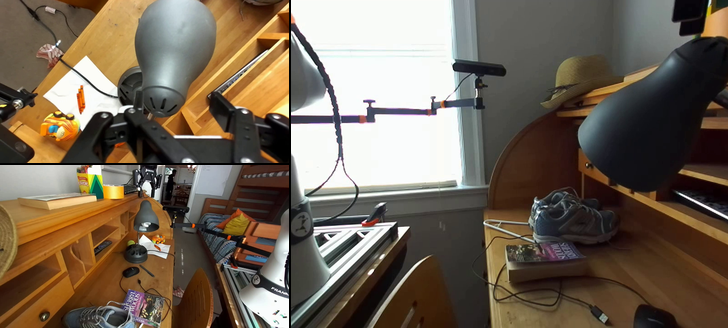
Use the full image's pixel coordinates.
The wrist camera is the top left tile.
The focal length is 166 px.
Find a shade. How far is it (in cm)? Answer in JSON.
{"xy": [175, 40], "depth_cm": 19.7}
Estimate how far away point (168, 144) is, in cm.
8.0
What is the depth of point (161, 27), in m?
0.203
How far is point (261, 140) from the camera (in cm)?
11.5
